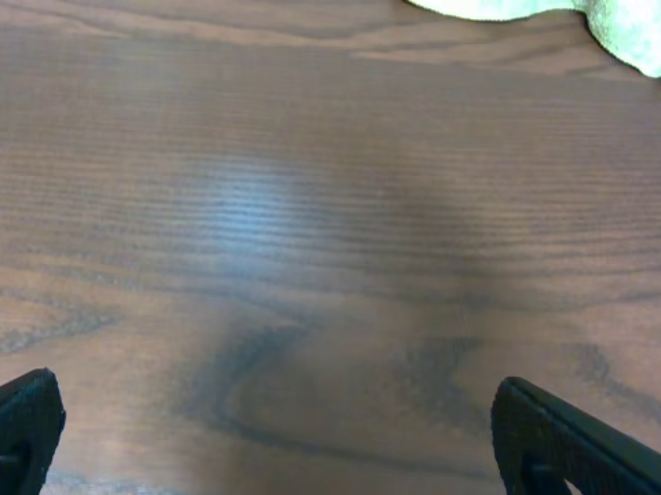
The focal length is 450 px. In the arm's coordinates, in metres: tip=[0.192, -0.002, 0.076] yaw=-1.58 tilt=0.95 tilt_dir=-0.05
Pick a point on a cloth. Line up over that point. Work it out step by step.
Cloth: at (657, 33)
Where the gripper would land: (260, 450)
Offset right in the image ≈ 0.250 m
Offset up in the image ≈ 0.246 m
Image right, in the arm's axes = (cos(yaw), sin(yaw)) = (cos(-1.58), sin(-1.58)) = (-0.009, -1.000)
Image up, in the arm's axes = (-sin(yaw), cos(yaw)) = (1.000, -0.009)
Move = offset right × image right + offset up × image up = 0.250 × (-0.009, -1.000) + 0.246 × (1.000, -0.009) = (0.244, -0.252) m
Goal = tip + move = (0.192, -0.002) + (0.244, -0.252) = (0.436, -0.254) m
Length of the move = √(0.244² + (-0.252)²) = 0.351 m
Lined up before moving (within 0.02 m)? 0.351 ≥ 0.02, so no
